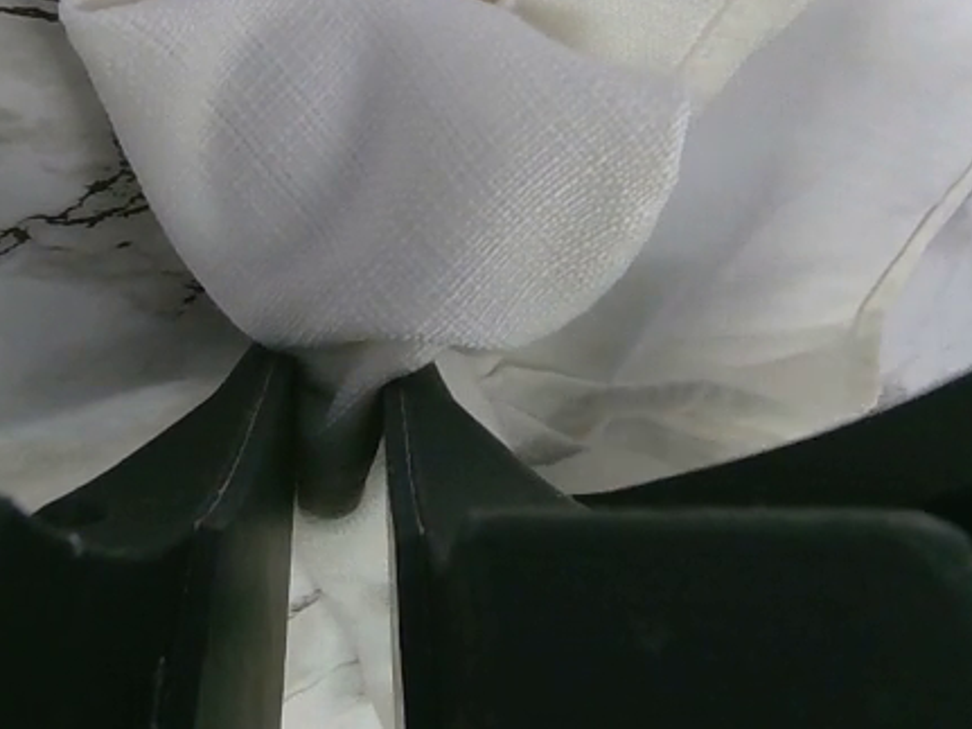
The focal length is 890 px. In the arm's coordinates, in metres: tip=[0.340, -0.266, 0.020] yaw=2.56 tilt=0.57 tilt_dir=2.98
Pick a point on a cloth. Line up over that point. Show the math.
Cloth: at (411, 75)
Going straight down, the gripper lands at: (322, 319)
Error right in the image ≈ 0.007 m
Error up in the image ≈ 0.053 m
Image right, in the arm's axes = (cos(yaw), sin(yaw)) = (cos(2.56), sin(2.56)) = (-0.836, 0.549)
Image up, in the arm's axes = (-sin(yaw), cos(yaw)) = (-0.549, -0.836)
Move = error right × image right + error up × image up = 0.007 × (-0.836, 0.549) + 0.053 × (-0.549, -0.836) = (-0.035, -0.040) m
Goal = tip + move = (0.340, -0.266) + (-0.035, -0.040) = (0.305, -0.306) m
Length of the move = √((-0.035)² + (-0.040)²) = 0.053 m
Lined up before moving (within 0.02 m)? 0.053 ≥ 0.02, so no
